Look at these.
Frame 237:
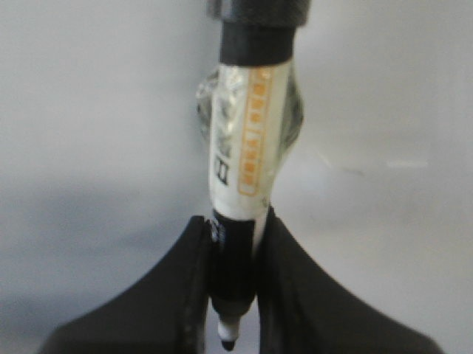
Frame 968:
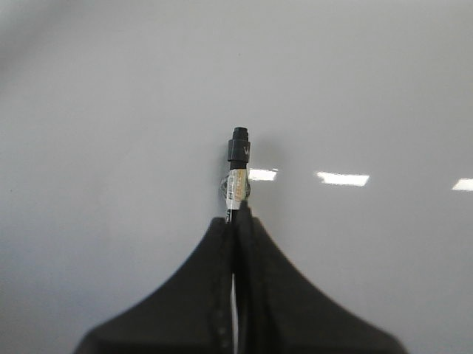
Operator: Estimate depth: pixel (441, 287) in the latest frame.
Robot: 0.36 m
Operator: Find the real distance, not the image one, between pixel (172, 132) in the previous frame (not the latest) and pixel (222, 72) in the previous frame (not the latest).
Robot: 0.06 m
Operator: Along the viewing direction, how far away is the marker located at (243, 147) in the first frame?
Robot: 0.08 m
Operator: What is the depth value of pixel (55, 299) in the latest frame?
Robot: 0.35 m
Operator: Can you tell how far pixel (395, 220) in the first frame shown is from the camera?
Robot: 0.17 m
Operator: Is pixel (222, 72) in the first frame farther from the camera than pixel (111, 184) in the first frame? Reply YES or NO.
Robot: NO
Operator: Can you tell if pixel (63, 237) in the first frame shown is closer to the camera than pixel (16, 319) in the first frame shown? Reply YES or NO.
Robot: YES
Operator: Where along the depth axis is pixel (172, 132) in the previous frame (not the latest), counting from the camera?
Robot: 0.14 m
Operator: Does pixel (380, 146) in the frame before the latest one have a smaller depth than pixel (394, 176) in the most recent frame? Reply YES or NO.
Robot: YES
